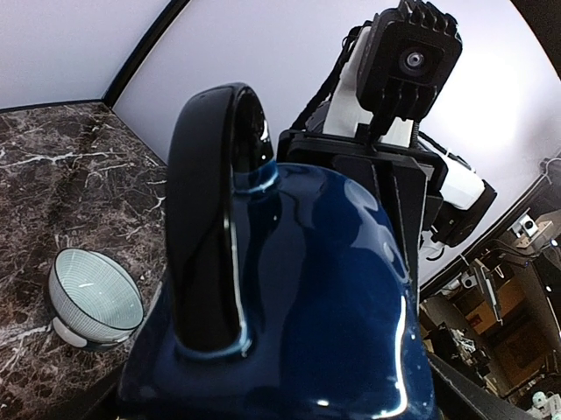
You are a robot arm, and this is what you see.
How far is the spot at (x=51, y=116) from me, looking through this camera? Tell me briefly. From the viewpoint of this photo, the spot at (x=51, y=116) is 469 mm away.
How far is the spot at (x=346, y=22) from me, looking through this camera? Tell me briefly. From the viewpoint of this photo, the spot at (x=346, y=22) is 584 mm away.
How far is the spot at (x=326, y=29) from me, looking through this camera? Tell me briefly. From the viewpoint of this photo, the spot at (x=326, y=29) is 597 mm away.
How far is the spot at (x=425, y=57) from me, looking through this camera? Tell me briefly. From the viewpoint of this photo, the spot at (x=425, y=57) is 99 mm away.
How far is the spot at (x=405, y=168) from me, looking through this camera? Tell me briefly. From the viewpoint of this photo, the spot at (x=405, y=168) is 138 mm away.
